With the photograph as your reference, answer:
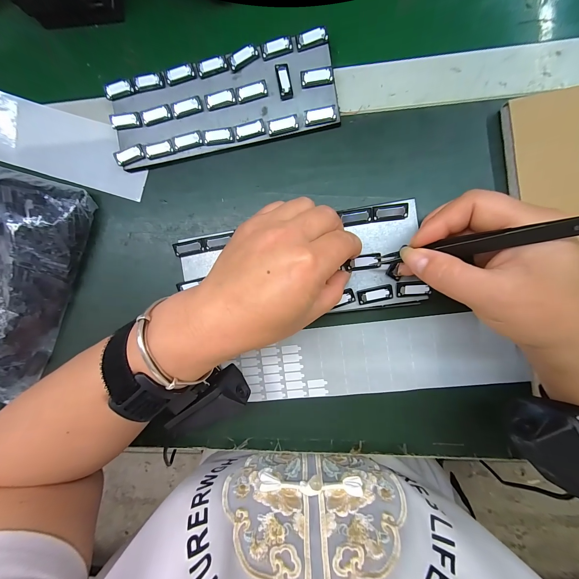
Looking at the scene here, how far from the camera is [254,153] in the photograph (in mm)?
237

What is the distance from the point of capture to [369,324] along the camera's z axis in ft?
0.76

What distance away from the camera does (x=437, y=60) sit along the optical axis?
221 mm

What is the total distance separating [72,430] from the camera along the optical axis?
17.0 centimetres

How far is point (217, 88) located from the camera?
23.2 cm

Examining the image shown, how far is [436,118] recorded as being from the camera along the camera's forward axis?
222 millimetres

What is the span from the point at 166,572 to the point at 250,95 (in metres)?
0.34

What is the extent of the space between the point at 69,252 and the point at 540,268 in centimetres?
35.2

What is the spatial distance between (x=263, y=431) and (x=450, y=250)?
0.898 ft

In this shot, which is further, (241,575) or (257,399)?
(257,399)

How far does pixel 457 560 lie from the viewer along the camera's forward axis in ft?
0.53

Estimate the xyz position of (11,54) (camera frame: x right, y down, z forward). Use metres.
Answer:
(-0.284, -0.241, 0.272)

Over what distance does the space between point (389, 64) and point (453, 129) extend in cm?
7.6

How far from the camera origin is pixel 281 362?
24.1 centimetres

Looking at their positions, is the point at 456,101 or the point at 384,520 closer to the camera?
the point at 384,520

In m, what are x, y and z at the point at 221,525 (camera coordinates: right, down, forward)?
(-0.045, 0.158, 0.178)

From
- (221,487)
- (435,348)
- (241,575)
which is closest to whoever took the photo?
(241,575)

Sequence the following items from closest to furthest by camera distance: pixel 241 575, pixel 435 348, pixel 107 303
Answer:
1. pixel 241 575
2. pixel 435 348
3. pixel 107 303

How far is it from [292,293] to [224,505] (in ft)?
0.54

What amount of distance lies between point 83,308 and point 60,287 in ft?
0.09

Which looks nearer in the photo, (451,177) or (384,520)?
(384,520)

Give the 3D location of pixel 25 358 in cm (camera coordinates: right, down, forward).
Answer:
(-25.4, 6.6, 25.6)

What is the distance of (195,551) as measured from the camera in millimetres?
168
